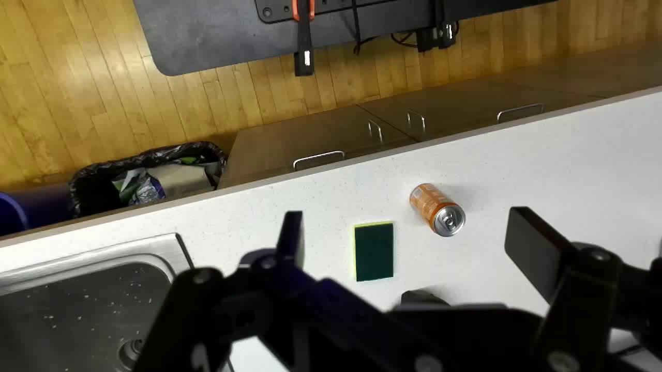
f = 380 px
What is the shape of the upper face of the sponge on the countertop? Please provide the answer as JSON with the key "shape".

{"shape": "rectangular"}

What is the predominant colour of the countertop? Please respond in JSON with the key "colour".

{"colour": "white"}

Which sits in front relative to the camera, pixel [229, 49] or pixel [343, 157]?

Pixel [229, 49]

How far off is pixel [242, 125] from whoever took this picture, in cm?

144.9 cm

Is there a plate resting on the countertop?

No, there is not.

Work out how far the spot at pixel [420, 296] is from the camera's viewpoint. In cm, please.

74.4 cm

